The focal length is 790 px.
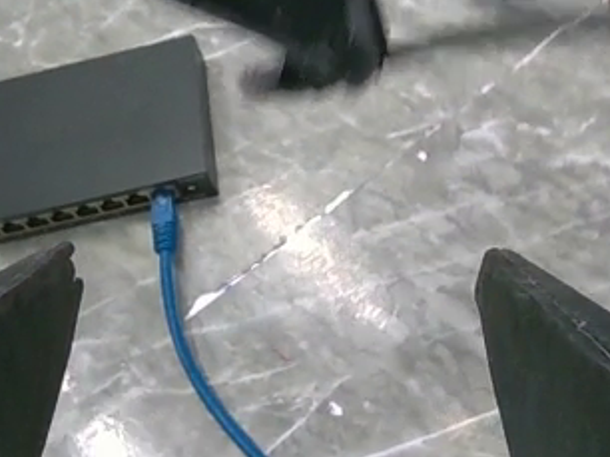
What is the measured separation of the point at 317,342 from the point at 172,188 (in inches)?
4.51

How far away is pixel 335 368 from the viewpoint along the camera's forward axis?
15.00 inches

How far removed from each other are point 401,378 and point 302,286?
0.226 feet

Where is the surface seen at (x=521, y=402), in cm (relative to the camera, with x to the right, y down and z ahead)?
(3.4, 2.7, 12.4)

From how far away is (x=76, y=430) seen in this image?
39.0 centimetres

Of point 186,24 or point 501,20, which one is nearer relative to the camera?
point 501,20

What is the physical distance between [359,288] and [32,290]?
27.8 cm

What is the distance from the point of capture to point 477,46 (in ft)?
1.480

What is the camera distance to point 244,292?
408 mm

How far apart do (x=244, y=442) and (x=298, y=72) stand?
8.31 inches

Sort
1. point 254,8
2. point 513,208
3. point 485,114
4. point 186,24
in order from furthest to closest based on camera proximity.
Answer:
point 186,24
point 485,114
point 513,208
point 254,8

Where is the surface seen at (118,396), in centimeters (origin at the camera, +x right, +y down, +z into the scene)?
(-9.2, 8.2, 39.4)

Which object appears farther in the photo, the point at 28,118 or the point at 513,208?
the point at 28,118

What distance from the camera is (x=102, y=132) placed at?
44.0 cm

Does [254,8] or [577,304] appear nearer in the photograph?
[577,304]

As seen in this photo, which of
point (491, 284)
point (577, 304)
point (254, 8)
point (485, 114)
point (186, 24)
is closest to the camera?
point (577, 304)

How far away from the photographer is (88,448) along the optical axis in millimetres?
385

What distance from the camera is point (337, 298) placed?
39.6 cm

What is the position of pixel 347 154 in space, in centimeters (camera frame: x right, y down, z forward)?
(2.4, -4.1, 43.4)

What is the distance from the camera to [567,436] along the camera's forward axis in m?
0.104

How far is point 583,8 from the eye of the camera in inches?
17.76

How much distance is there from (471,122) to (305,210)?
103 millimetres

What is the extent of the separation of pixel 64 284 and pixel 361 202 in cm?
28.4
